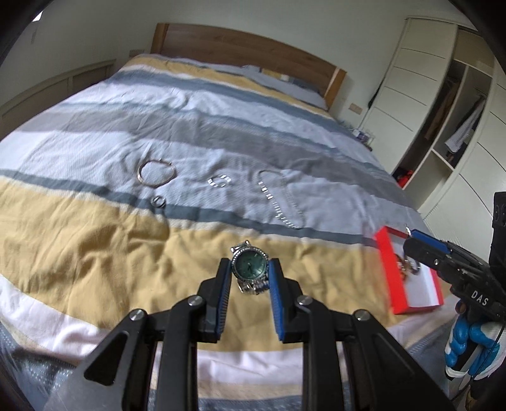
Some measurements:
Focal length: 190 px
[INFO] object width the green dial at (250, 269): 2 cm
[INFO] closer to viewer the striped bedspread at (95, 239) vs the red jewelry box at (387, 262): the striped bedspread
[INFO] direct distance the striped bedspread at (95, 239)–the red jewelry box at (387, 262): 50 cm
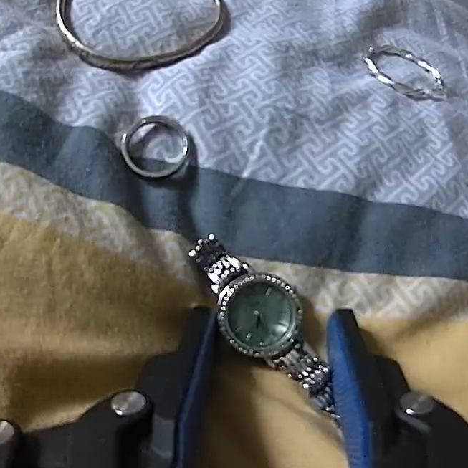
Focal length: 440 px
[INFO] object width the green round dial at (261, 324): 2 cm
